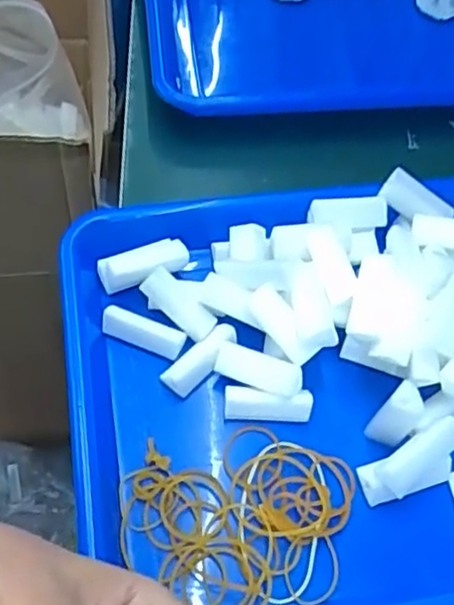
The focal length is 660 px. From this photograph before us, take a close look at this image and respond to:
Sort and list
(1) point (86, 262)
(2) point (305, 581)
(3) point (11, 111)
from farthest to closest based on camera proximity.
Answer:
(3) point (11, 111), (1) point (86, 262), (2) point (305, 581)

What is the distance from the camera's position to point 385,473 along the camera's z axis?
1.072 feet

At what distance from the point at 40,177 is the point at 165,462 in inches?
12.48

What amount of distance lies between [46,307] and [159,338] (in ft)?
1.236

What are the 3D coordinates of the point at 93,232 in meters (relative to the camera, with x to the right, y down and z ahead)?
(-0.077, -0.041, 0.386)

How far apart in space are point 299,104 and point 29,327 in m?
0.407

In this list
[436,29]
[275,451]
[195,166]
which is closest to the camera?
[275,451]

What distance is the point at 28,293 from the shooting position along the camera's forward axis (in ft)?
2.229

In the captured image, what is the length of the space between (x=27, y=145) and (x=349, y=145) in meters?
0.248

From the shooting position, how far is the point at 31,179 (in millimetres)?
558

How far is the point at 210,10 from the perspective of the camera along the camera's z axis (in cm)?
59.3

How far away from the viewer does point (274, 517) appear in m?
0.320

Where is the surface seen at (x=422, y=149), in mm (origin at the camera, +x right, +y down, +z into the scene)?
(139, -108, 485)

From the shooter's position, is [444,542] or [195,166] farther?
[195,166]

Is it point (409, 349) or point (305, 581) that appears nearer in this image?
point (305, 581)

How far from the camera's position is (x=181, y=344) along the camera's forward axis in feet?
1.203

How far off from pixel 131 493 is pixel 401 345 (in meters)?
0.157

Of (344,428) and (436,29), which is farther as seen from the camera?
(436,29)

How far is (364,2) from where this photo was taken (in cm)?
56.8

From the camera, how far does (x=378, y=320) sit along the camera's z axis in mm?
347

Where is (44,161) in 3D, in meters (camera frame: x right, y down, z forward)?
(-0.149, -0.114, 0.544)

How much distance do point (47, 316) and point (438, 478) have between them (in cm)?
49.7

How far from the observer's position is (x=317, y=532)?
317 mm
